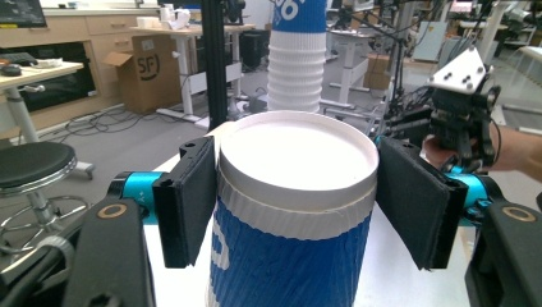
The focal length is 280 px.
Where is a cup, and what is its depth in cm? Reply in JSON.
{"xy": [298, 159], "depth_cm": 9.4}
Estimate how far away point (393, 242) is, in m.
0.410
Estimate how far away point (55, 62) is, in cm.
135.0
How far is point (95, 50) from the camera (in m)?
2.407
